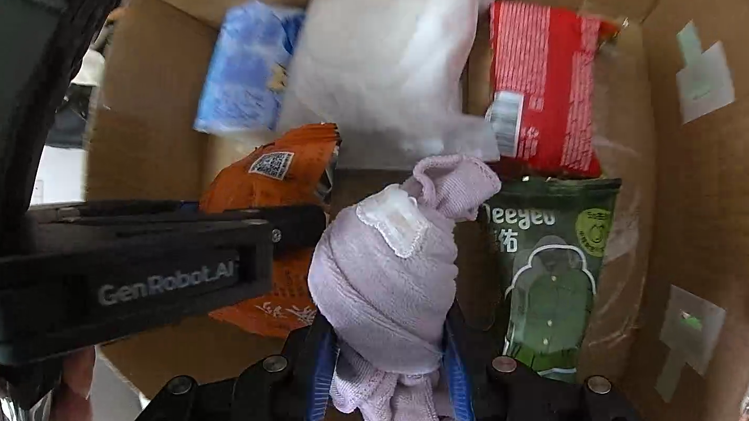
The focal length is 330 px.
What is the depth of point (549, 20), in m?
0.129
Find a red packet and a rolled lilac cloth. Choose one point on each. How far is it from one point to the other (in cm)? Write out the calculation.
Red packet: pixel (543, 84), depth ≈ 13.2 cm
Rolled lilac cloth: pixel (386, 278), depth ≈ 9.4 cm
Gap in the image plane ≈ 11.0 cm
Depth gap = 13.2 - 9.4 = 3.8 cm
Distance = √(gap in the image plane² + depth gap²) = √(11.0² + 3.8²) = 11.6 cm
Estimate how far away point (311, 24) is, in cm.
15.5
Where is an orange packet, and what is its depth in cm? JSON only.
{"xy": [270, 178], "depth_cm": 13.0}
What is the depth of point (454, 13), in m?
0.135
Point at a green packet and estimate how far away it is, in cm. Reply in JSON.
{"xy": [554, 272], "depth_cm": 13.0}
